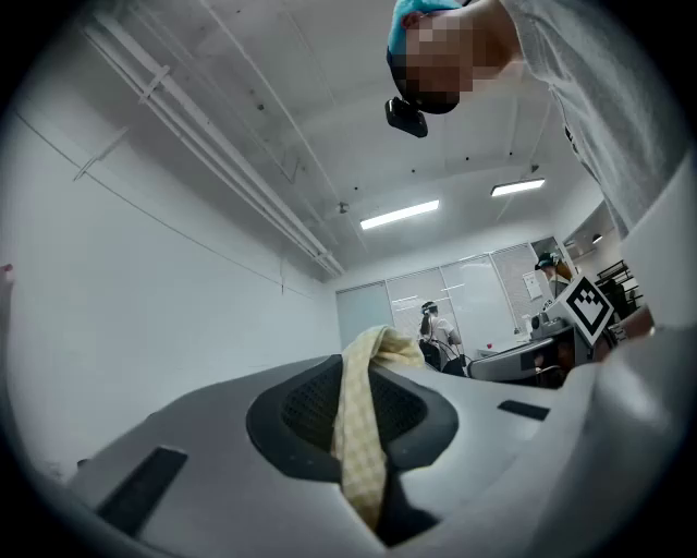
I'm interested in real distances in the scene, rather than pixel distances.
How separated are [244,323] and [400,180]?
3.236 metres

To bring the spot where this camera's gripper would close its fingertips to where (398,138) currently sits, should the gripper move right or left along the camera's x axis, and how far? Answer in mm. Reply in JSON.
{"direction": "right", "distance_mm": 747}

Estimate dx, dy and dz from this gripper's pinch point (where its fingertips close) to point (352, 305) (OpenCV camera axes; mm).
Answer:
(84, 492, 3168)

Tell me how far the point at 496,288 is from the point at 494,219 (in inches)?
62.29

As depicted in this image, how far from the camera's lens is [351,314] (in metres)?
3.226

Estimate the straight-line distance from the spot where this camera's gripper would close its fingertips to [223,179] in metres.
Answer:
1.916

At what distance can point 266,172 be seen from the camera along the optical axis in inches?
83.15

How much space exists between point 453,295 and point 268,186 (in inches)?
128.73

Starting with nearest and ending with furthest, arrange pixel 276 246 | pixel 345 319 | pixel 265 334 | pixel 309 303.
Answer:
pixel 265 334
pixel 276 246
pixel 309 303
pixel 345 319

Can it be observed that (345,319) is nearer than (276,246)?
No

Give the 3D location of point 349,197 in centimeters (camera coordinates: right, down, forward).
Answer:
(2.5, -153.9, 294.9)

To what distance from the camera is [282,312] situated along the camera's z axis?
217.7 centimetres

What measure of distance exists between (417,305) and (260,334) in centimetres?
256.4

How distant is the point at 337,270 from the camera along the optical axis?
3.474 metres

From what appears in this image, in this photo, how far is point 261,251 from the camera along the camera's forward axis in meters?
2.105

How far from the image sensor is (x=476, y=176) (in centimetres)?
226.0

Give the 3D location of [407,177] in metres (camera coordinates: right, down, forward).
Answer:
(1.083, -1.831, 2.602)

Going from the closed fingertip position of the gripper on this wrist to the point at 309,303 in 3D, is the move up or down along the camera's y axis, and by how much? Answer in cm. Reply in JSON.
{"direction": "down", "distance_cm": 39.8}

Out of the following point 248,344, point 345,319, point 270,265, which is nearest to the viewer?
point 248,344

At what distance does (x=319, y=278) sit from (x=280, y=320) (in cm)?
162.4

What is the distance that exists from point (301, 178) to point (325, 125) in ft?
3.096

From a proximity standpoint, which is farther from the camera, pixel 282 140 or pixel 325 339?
pixel 325 339

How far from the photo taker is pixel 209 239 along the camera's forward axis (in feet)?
4.386

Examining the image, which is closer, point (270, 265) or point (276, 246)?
point (270, 265)

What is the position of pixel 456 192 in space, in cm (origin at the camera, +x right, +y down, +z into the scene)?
(211.6, -167.6, 264.4)

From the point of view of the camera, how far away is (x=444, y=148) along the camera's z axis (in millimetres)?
2067

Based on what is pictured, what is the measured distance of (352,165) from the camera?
93.11 inches
